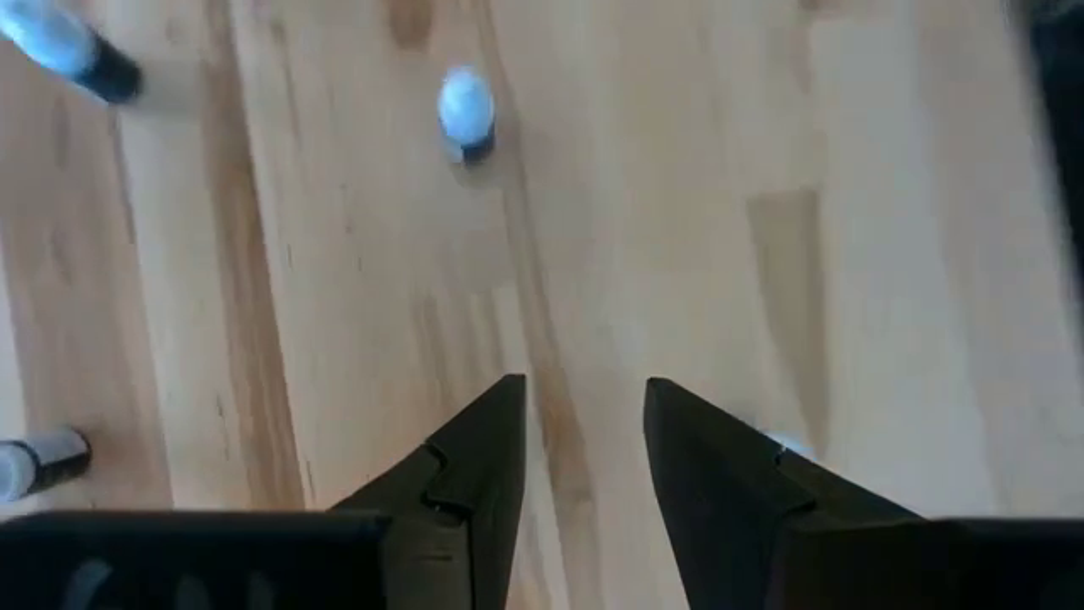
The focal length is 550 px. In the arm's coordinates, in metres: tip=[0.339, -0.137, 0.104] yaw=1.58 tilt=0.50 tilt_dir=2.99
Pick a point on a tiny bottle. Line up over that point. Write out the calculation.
Tiny bottle: at (46, 458)
Going straight down, the gripper lands at: (549, 397)
Error right in the picture ≈ -0.167 m
Error up in the picture ≈ -0.018 m
Picture right, in the arm's axes = (cos(yaw), sin(yaw)) = (cos(1.58), sin(1.58)) = (-0.009, 1.000)
Picture up, in the arm's axes = (-sin(yaw), cos(yaw)) = (-1.000, -0.009)
Move = error right × picture right + error up × picture up = -0.167 × (-0.009, 1.000) + (-0.018) × (-1.000, -0.009) = (0.020, -0.167) m
Target = tip + move = (0.339, -0.137) + (0.020, -0.167) = (0.359, -0.304) m
Length of the move = √(0.020² + (-0.167)²) = 0.168 m
Lined up already (within 0.02 m)? 0.168 ≥ 0.02, so no
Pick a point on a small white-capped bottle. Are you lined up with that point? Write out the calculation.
Small white-capped bottle: at (464, 104)
Going straight down, the gripper lands at: (549, 397)
Error right in the picture ≈ -0.032 m
Error up in the picture ≈ 0.094 m
Picture right, in the arm's axes = (cos(yaw), sin(yaw)) = (cos(1.58), sin(1.58)) = (-0.009, 1.000)
Picture up, in the arm's axes = (-sin(yaw), cos(yaw)) = (-1.000, -0.009)
Move = error right × picture right + error up × picture up = -0.032 × (-0.009, 1.000) + 0.094 × (-1.000, -0.009) = (-0.094, -0.033) m
Target = tip + move = (0.339, -0.137) + (-0.094, -0.033) = (0.245, -0.170) m
Length of the move = √((-0.094)² + (-0.033)²) = 0.100 m
Lined up (within 0.02 m)? 0.100 ≥ 0.02, so no
